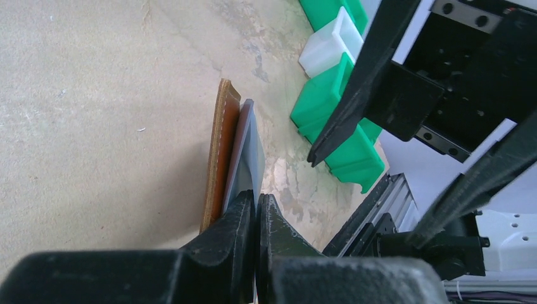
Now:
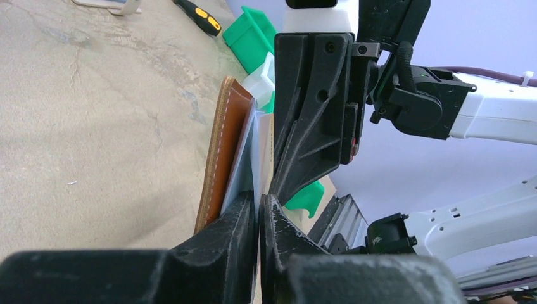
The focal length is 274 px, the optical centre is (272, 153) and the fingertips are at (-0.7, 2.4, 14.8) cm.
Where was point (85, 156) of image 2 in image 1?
[153, 104]
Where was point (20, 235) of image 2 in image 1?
[96, 175]
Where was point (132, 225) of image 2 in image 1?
[192, 179]
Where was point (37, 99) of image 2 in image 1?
[112, 40]
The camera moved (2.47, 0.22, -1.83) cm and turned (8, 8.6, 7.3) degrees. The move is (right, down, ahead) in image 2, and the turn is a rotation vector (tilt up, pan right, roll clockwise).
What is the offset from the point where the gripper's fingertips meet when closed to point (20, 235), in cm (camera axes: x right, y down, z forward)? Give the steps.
Match in image 1: (96, 175)
Lens distortion: small
With the camera's turn undone = (96, 175) rotated by (-8, -8.6, -7.3) degrees = (32, 248)
Parallax in y = 248 - 235 = 13 px
Pixels from centre = 248 - 153 = 95 px
Depth = (focal length * move down - pixels from centre * move ahead) / parallax = (274 * 0.22 - 95 * (-1.83)) / 13 = (60.28 - (-173.85)) / 13 = 234.13 / 13 = 18.0 cm
Right of the camera: about -16.7 cm
Down from the camera: about 5.5 cm
Offset = (right, down, depth) - fingertips = (-16.7, 5.5, 18.0) - (-0.7, 2.4, 14.8) = (-16.0, 3.1, 3.2) cm
Between the fingers? no
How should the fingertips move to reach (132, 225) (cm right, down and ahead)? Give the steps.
Match in image 1: (192, 179)
Lens distortion: small, but there's too little parallax to triangulate reliably
Depth by eye: about 24.4 cm
Right of the camera: about -12.6 cm
Down from the camera: about 6.5 cm
Offset = (right, down, depth) - fingertips = (-12.6, 6.5, 24.4) - (-0.7, 2.4, 14.8) = (-11.9, 4.1, 9.6) cm
Between the fingers? no
